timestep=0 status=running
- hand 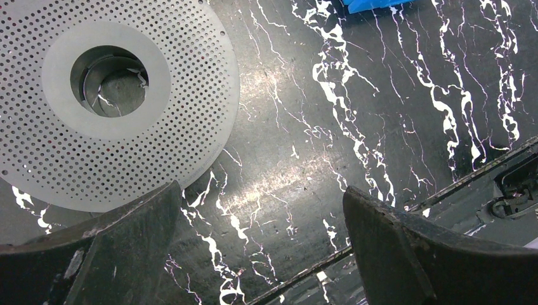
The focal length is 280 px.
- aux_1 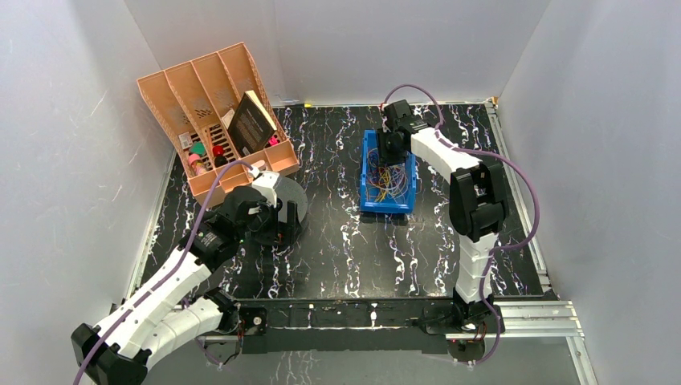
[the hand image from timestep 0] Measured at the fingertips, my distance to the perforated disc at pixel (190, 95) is 112 millimeters.
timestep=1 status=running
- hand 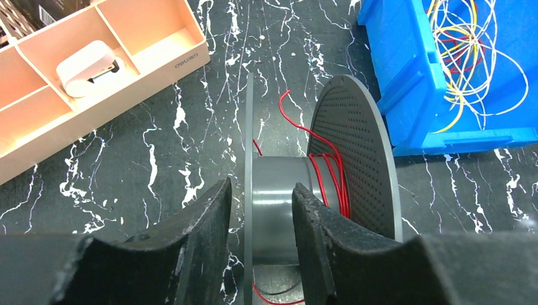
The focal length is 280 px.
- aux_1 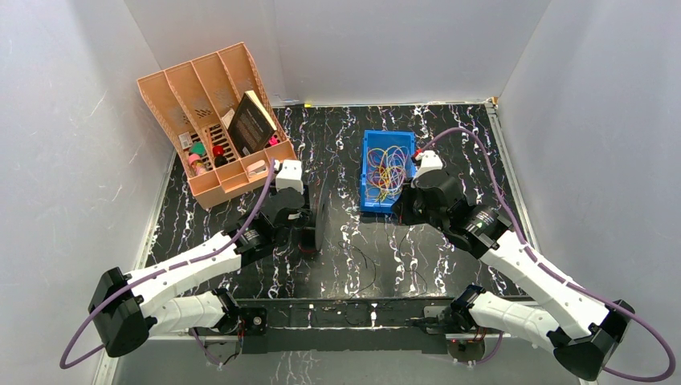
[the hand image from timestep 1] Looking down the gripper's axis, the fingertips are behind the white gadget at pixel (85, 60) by 170 millimeters.
